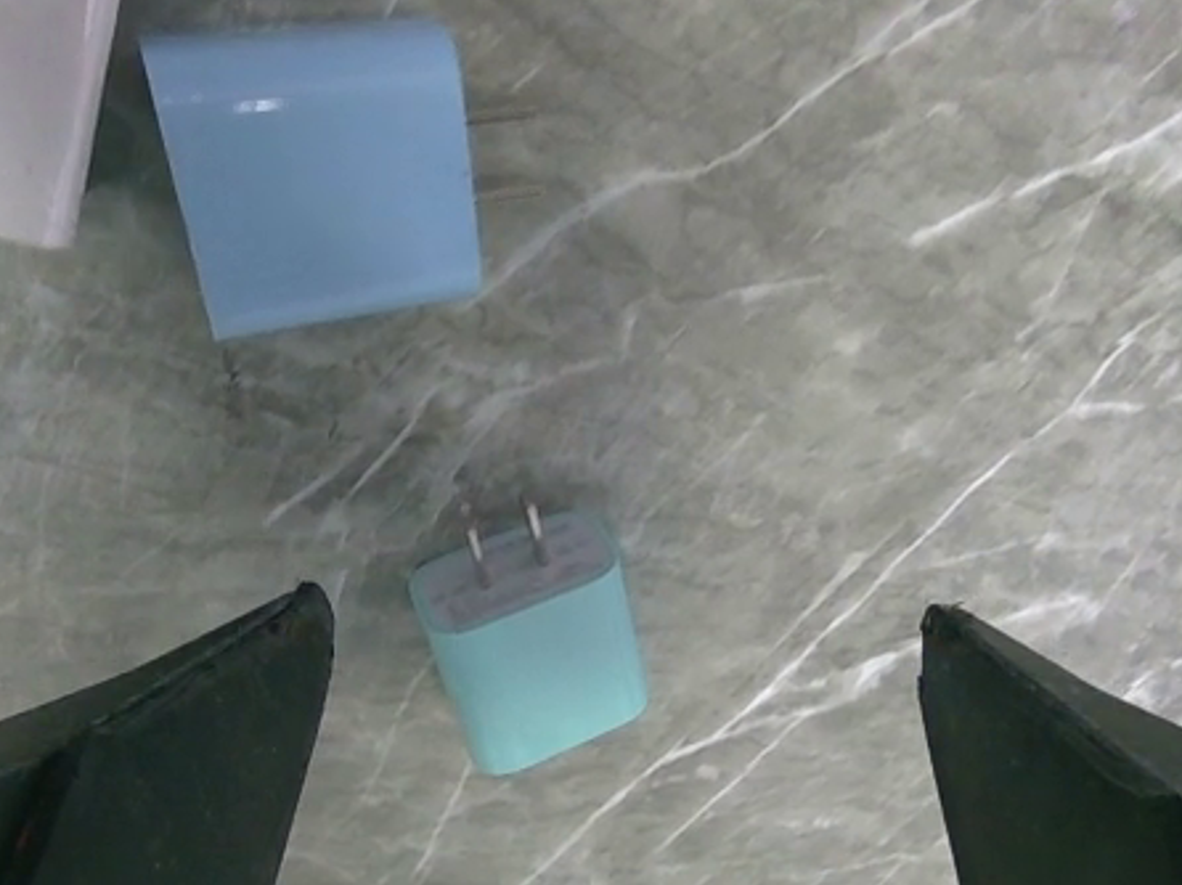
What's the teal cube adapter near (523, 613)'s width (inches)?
1.6 inches
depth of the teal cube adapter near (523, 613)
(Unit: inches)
Looks like 8.0 inches.
